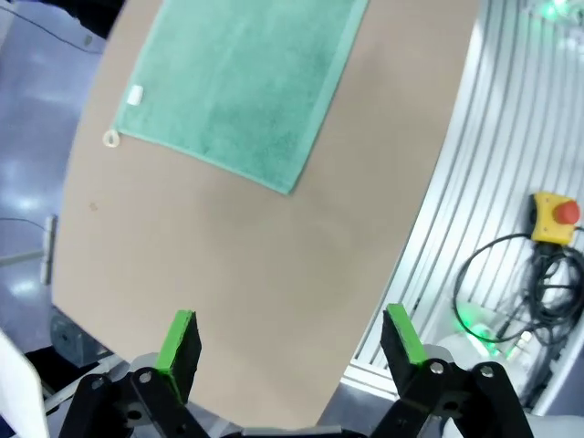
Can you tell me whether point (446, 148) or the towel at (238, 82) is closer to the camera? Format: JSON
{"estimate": "towel at (238, 82)"}
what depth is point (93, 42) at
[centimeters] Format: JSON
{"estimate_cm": 154.0}
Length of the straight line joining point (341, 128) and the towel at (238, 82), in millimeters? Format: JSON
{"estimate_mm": 162}
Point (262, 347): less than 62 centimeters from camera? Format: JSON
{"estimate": true}
